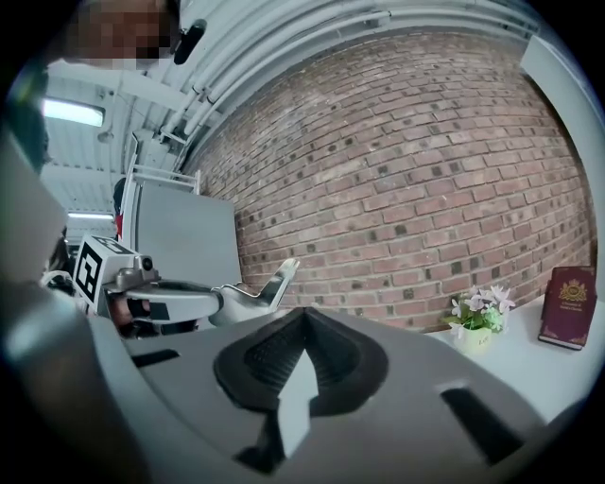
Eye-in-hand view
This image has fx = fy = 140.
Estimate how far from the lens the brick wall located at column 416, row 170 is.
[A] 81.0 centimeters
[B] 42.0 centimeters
B
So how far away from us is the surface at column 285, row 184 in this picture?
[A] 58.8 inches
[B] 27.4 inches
B
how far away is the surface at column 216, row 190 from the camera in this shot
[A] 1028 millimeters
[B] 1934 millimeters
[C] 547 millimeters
A
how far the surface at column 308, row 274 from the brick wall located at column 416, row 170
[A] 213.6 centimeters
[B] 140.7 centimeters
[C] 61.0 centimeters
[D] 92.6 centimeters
C
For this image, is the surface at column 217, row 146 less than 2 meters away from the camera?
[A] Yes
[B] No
A
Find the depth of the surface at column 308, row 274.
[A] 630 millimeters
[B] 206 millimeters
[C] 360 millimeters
A
